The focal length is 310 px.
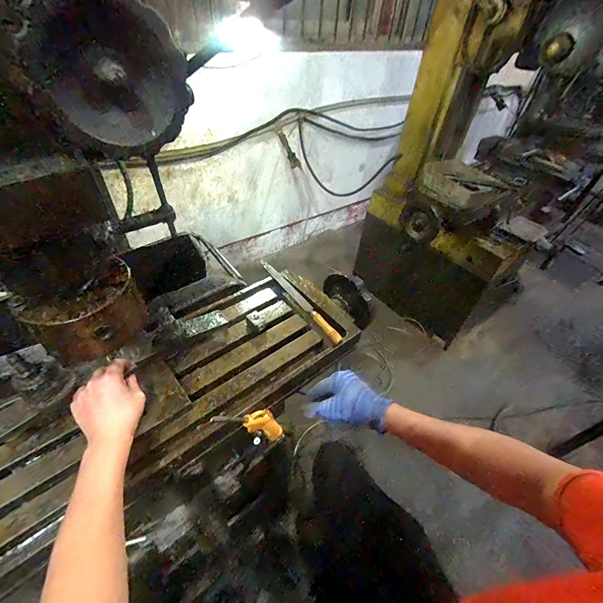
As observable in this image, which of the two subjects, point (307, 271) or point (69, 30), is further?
point (307, 271)

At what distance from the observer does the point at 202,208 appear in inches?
67.45

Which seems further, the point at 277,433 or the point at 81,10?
the point at 277,433

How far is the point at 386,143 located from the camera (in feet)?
7.56

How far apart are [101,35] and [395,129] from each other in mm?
2338

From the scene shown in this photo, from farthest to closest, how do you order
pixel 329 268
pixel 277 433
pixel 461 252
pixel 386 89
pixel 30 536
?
1. pixel 329 268
2. pixel 386 89
3. pixel 461 252
4. pixel 277 433
5. pixel 30 536

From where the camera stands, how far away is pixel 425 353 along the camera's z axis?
146.3 cm

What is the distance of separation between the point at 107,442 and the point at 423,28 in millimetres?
2400

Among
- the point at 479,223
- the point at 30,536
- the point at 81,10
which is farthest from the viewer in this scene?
the point at 479,223

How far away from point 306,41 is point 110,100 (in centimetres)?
181.7

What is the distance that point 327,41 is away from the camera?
63.76 inches

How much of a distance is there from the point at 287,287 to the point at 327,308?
0.10 m

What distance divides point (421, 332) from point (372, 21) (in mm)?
1832

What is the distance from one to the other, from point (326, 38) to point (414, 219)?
1149mm

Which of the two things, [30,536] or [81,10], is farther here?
[30,536]

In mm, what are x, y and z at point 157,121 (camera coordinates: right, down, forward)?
(-115, -143, 249)

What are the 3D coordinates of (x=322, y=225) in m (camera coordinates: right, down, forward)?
(0.159, -0.570, 2.363)

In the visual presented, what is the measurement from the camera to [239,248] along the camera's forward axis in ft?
6.64

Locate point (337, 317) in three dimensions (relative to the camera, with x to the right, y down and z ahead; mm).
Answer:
(74, 32, 643)

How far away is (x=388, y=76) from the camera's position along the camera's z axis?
6.594 ft

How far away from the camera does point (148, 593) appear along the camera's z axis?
463mm

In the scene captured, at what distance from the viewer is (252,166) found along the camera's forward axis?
69.19 inches

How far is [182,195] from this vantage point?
63.03 inches
